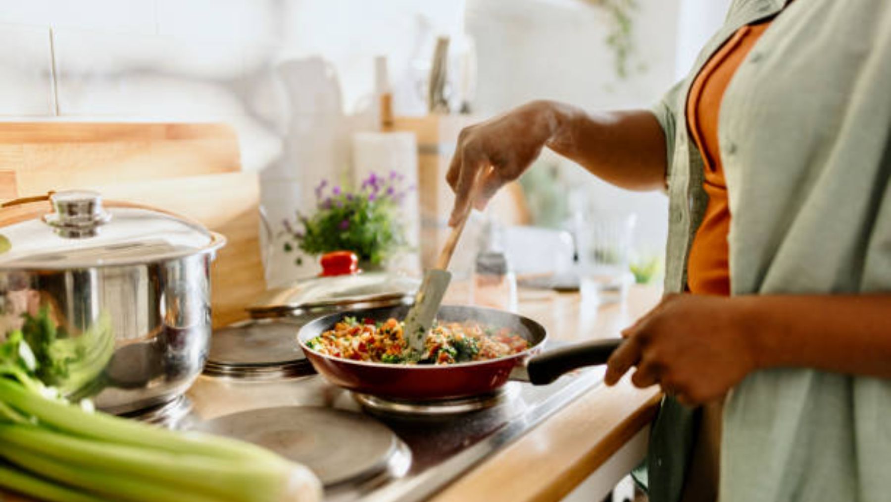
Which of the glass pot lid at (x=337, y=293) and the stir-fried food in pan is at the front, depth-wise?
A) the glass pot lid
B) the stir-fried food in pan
B)
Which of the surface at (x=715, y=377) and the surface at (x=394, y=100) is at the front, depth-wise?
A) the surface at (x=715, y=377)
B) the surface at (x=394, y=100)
A)
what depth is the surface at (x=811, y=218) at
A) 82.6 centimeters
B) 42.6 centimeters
A)
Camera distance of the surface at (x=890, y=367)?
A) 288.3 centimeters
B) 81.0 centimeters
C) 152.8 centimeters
B)
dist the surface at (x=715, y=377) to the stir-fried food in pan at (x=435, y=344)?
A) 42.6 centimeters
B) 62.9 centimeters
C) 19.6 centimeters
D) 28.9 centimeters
D)
